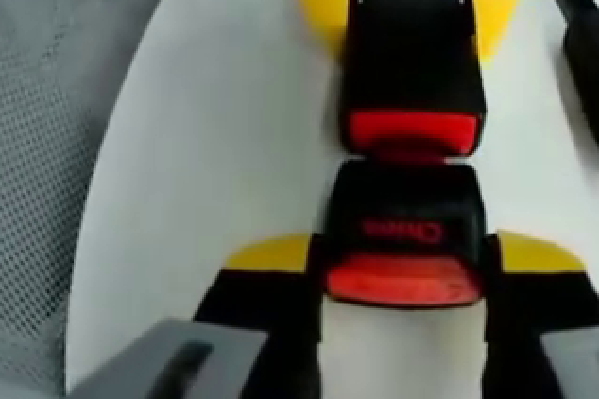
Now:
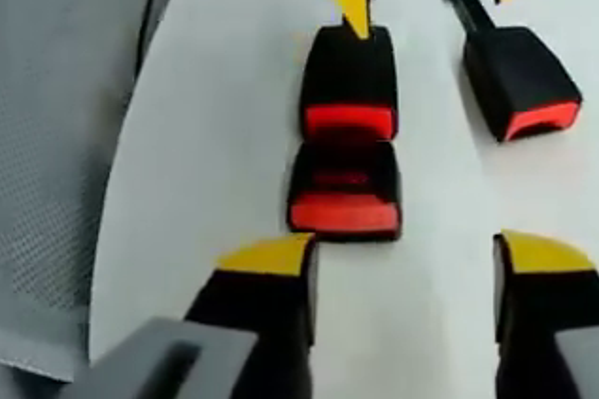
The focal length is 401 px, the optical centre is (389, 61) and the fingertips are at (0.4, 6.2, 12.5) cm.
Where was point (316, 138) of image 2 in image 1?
[365, 152]
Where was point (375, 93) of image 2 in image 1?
[445, 93]
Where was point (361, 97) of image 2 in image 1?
[426, 99]
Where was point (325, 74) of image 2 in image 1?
[373, 66]
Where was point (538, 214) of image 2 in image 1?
out of view
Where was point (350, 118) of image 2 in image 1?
[411, 127]
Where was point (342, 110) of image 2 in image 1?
[400, 117]
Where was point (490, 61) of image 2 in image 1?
out of view
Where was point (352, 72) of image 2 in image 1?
[412, 62]
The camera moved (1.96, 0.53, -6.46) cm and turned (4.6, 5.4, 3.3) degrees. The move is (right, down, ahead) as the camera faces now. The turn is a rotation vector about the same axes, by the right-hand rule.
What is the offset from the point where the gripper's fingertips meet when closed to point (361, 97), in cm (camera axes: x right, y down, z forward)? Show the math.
In image 1: (426, 99)
Lens distortion: small
Corrected for the turn = (426, 99) rotated by (-4.6, -5.4, -3.3) degrees = (391, 130)
Disparity in y = 130 − 97 = 33 px
Pixels from centre = 130 − 61 = 69 px
Depth = (focal length × move down − pixels from centre × move ahead) / disparity = (401 × 0.53 − 69 × (-6.46)) / 33 = (212.53 − (-445.74)) / 33 = 658.27 / 33 = 19.9 cm
Right of the camera = (x − centre x) × depth / focal length = (361 − 389) × 19.9 / 401 = -1.4 cm
Down from the camera = (y − centre y) × depth / focal length = (97 − 61) × 19.9 / 401 = 1.8 cm
Offset = (right, down, depth) − fingertips = (-1.4, 1.8, 19.9) − (0.4, 6.2, 12.5) = (-1.8, -4.4, 7.4) cm
Between the fingers? no
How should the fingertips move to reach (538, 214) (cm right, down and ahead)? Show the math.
In image 1: out of view, so can't triangulate
Depth ≈ 18.4 cm
Right of the camera ≈ 7.6 cm
Down from the camera ≈ 7.8 cm
Offset = (right, down, depth) − fingertips = (7.6, 7.8, 18.4) − (0.4, 6.2, 12.5) = (7.2, 1.6, 5.9) cm
Between the fingers? no
